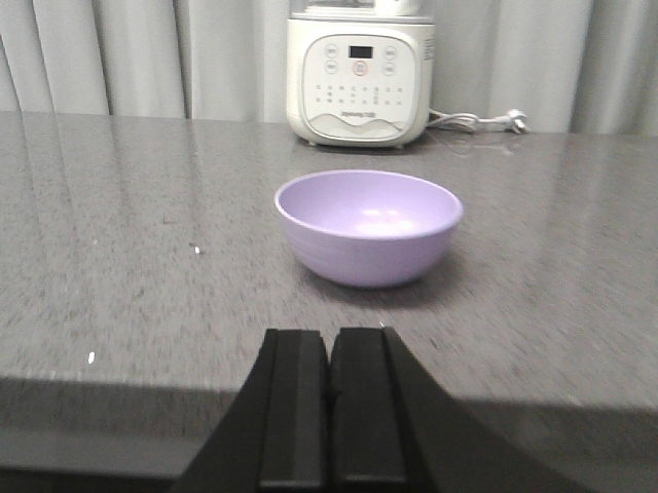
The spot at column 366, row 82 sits 0.65 m from the camera.
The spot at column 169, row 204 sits 0.51 m from the camera.
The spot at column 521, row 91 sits 0.84 m from the camera.
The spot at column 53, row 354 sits 0.30 m from the camera.
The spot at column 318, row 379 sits 0.09 m from the camera.
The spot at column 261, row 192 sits 0.55 m from the camera.
